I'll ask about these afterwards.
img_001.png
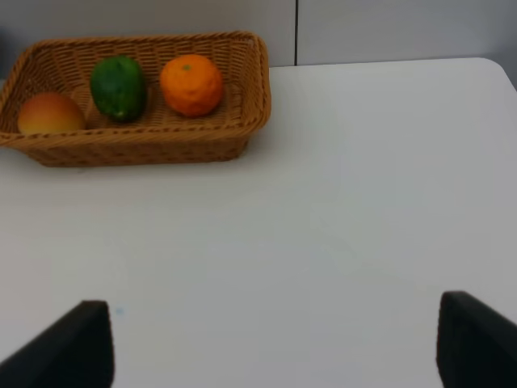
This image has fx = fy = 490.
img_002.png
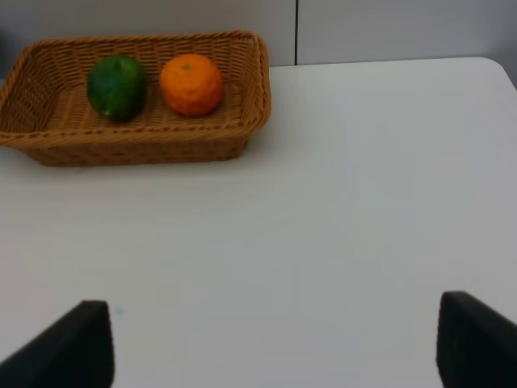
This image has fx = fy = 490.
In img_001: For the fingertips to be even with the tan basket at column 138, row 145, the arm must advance fifteen inches.
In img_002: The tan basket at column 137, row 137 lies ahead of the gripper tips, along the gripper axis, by fifteen inches.
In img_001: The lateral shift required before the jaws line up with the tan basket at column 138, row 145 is five inches left.
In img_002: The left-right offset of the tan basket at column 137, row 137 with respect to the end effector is five inches left.
